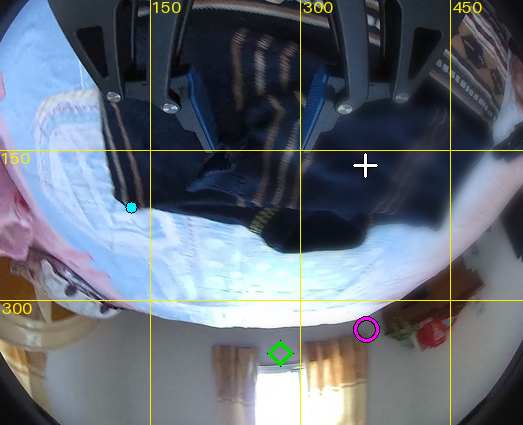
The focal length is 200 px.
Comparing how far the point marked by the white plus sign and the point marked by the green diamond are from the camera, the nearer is the point marked by the white plus sign.
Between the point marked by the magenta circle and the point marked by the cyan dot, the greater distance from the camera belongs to the point marked by the magenta circle.
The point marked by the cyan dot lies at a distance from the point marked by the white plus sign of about 24.0 centimeters.
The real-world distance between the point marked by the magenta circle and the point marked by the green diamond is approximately 99.8 centimeters.
